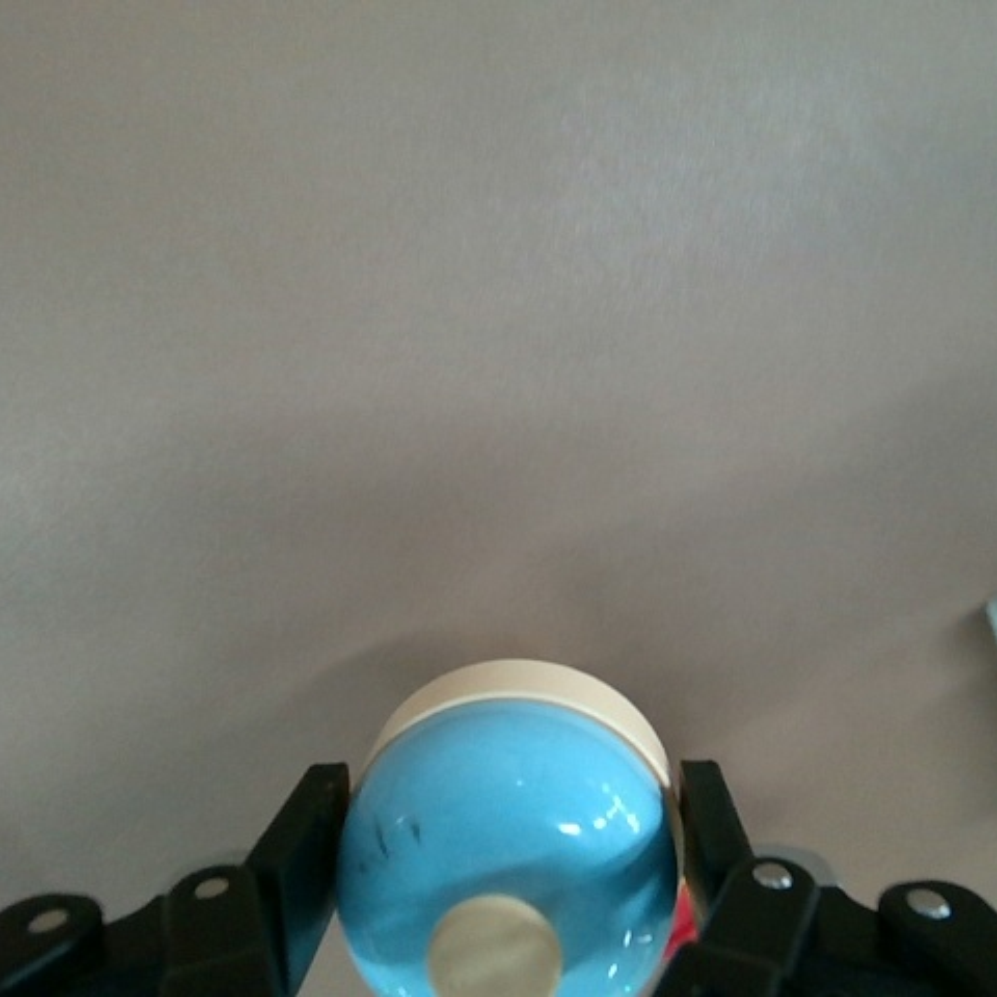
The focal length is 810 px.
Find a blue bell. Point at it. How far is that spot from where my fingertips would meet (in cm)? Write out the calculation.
Where the fingertips would meet: pixel (512, 794), depth ≈ 16.4 cm
Blue bell: pixel (509, 842), depth ≈ 12.0 cm
Ahead = object depth - fingertip depth = 12.0 - 16.4 = -4.4 cm
Right of the fingertips ≈ 0.3 cm
Down from the fingertips ≈ -0.9 cm
Total distance = √(ahead² + right² + down²) = √((-4.4)² + 0.3² + (-0.9)²) = 4.5 cm
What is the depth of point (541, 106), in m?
0.208
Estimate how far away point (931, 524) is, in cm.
23.7
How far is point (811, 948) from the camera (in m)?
0.100
